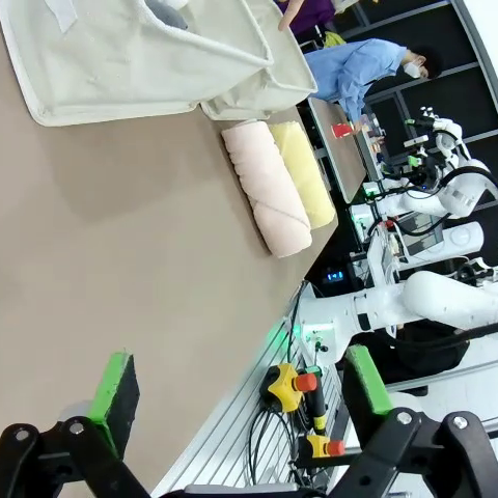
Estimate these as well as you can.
Quick question, how long is the peach towel at pixel 267,187?
About 212 mm, I think.
How far does the yellow towel at pixel 303,166 sit from the peach towel at pixel 267,187?
It comes to 174 mm.
How much is the width of the peach towel at pixel 267,187?
I'd estimate 76 mm.
